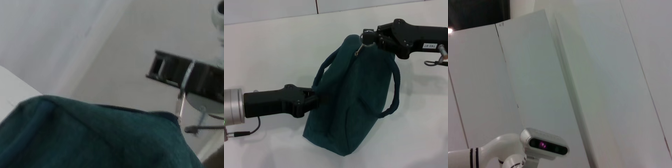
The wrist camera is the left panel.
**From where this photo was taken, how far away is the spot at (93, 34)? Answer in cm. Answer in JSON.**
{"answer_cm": 143}

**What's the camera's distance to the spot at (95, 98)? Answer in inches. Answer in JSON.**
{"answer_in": 68}

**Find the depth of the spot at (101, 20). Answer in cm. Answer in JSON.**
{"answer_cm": 140}

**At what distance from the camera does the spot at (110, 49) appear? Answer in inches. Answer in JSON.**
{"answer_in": 67}

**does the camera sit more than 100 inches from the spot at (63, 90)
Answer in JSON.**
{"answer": false}

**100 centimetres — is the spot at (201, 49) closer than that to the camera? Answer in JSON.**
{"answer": false}

